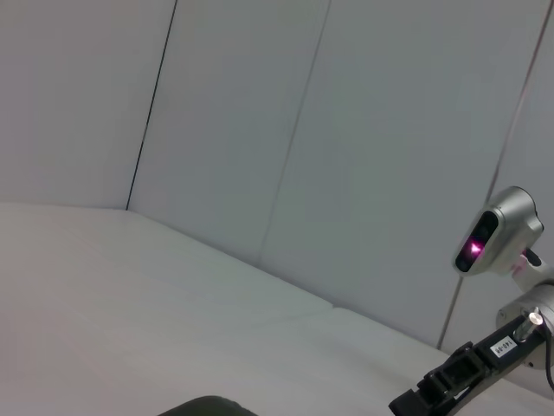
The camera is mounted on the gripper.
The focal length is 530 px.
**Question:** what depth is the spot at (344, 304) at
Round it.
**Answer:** 97 cm

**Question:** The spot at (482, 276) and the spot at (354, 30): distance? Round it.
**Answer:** 50 cm

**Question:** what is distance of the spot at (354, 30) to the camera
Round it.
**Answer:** 99 cm

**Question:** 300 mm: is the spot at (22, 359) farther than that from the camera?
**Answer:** Yes

